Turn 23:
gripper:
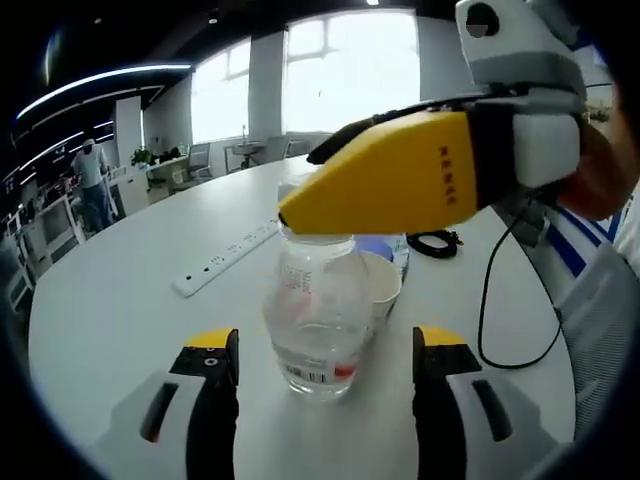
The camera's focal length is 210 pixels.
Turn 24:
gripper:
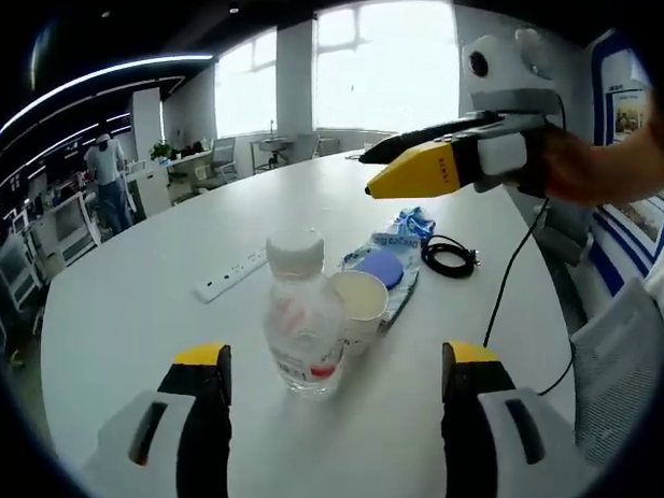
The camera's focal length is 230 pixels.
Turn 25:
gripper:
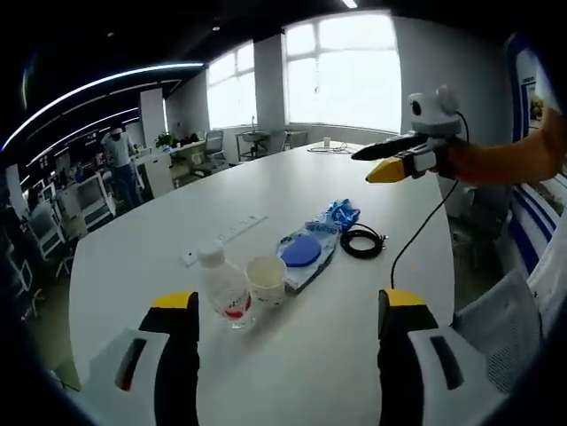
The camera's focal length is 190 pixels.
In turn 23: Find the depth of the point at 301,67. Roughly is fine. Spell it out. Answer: two hundred ten centimetres
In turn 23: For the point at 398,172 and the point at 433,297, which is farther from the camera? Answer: the point at 433,297
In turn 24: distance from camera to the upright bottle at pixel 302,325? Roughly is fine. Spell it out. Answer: thirteen centimetres
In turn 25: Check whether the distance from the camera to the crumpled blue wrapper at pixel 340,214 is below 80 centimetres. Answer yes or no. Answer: yes
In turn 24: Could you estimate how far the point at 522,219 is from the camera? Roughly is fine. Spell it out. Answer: sixty centimetres
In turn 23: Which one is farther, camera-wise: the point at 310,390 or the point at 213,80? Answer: the point at 213,80
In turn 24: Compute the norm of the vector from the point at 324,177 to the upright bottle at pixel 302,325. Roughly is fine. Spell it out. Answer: eighty-eight centimetres
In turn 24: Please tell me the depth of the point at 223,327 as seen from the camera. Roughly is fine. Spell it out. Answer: twenty-seven centimetres
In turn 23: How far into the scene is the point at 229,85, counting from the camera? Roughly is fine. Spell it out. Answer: two hundred sixty-two centimetres
